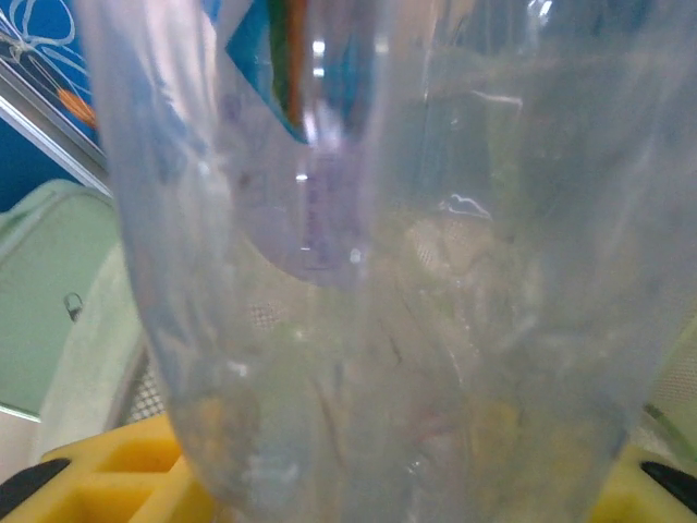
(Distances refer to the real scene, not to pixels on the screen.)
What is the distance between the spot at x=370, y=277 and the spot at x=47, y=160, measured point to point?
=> 23.8 inches
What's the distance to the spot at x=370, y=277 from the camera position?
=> 6.2 inches
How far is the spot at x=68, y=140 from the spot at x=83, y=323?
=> 19.9 inches
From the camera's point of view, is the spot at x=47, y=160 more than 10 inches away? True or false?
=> true
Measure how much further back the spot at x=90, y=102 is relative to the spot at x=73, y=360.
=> 12.4 inches
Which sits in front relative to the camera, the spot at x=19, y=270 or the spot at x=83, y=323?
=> the spot at x=83, y=323
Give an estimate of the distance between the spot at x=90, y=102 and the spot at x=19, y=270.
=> 7.9 inches
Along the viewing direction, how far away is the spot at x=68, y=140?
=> 22.1 inches
